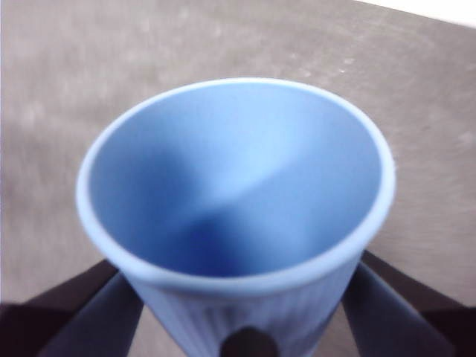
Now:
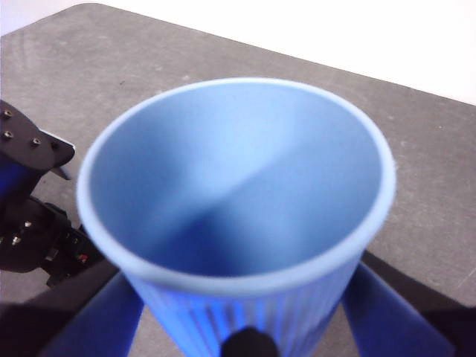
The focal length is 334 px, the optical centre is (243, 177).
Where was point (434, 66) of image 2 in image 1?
out of view
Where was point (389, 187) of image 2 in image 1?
on the gripper
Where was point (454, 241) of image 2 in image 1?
out of view
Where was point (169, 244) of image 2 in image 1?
moved
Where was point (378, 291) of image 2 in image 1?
on the gripper
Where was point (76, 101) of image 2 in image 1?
[33, 30]
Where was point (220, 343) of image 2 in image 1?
moved
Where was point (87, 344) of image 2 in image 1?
on the gripper
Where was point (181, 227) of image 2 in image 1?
moved
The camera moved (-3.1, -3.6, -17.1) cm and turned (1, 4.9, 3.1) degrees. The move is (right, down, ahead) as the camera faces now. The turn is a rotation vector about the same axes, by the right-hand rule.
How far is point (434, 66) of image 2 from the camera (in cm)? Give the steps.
Same point in image 1: out of view, so can't triangulate
Depth by eye ≈ 63.8 cm
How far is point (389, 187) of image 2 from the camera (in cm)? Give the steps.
Same point in image 1: it moves with the camera, so can't triangulate
Depth by eye ≈ 7.1 cm
